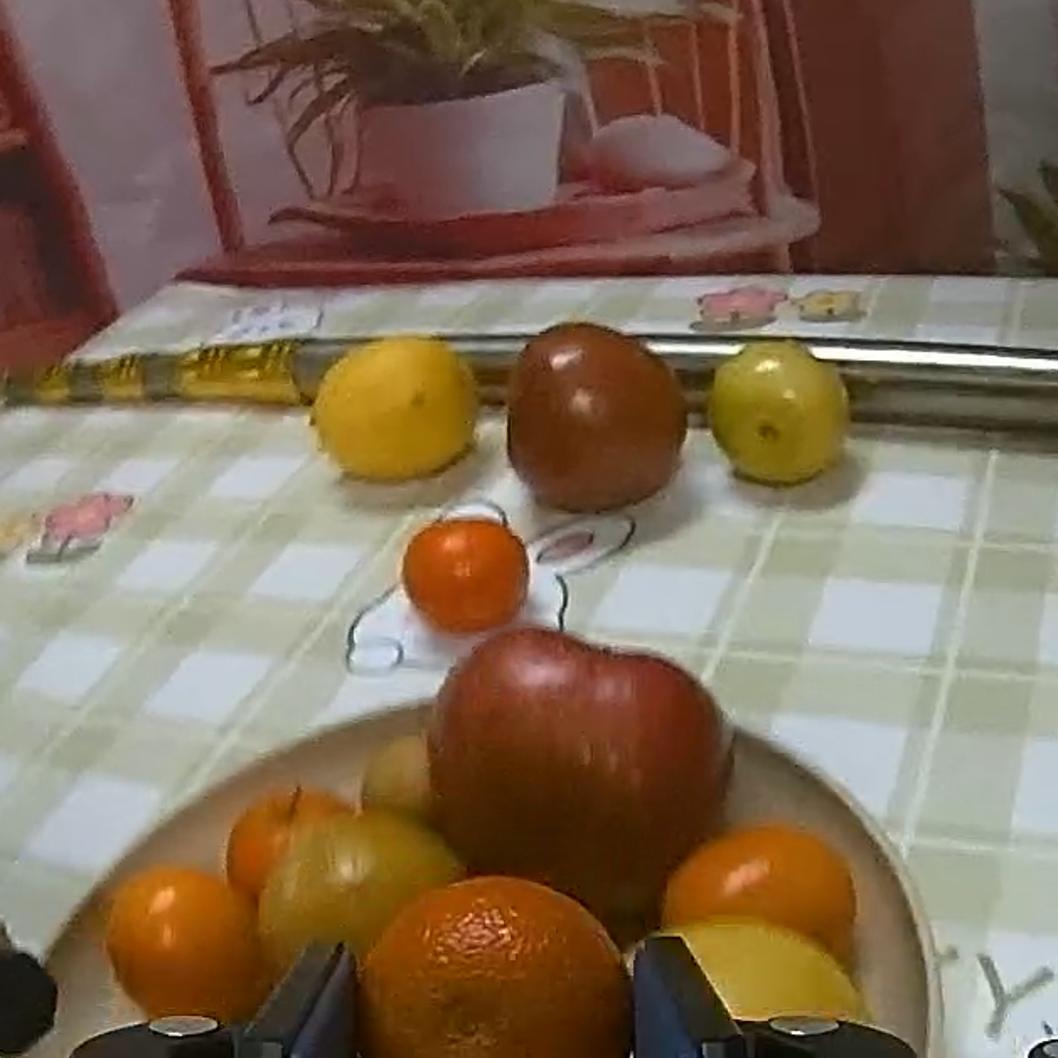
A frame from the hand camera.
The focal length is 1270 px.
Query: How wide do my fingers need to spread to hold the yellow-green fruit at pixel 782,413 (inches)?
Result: It measures about 1.8 in.
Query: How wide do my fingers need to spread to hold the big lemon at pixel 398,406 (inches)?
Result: It measures about 2.4 in.
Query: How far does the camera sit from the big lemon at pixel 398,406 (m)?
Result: It's 0.444 m away.
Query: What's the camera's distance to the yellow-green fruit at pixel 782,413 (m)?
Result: It's 0.394 m away.
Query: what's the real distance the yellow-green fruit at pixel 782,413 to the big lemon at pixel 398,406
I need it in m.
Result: The distance is about 0.137 m.
